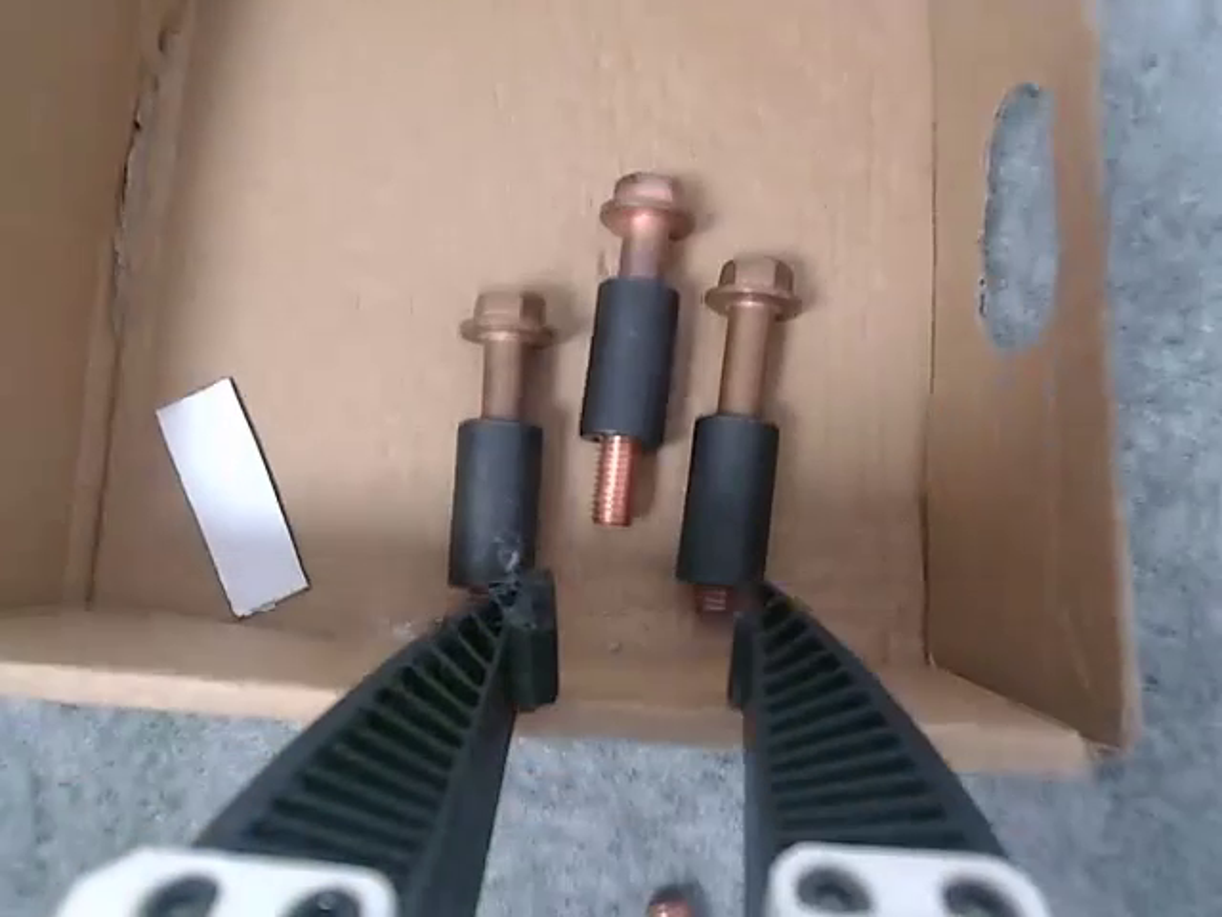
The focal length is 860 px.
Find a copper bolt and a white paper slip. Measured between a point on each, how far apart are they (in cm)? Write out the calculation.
Copper bolt: pixel (506, 323), depth ≈ 18.1 cm
White paper slip: pixel (205, 428), depth ≈ 19.4 cm
Gap in the image plane ≈ 7.3 cm
Depth gap = 19.4 - 18.1 = 1.3 cm
Total distance = √(gap in the image plane² + depth gap²) = √(7.3² + 1.3²) = 7.4 cm
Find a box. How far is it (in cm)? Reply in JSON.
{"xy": [273, 195], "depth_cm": 20.4}
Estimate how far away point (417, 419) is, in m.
0.195
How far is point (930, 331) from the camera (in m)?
0.195
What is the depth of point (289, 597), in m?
0.189
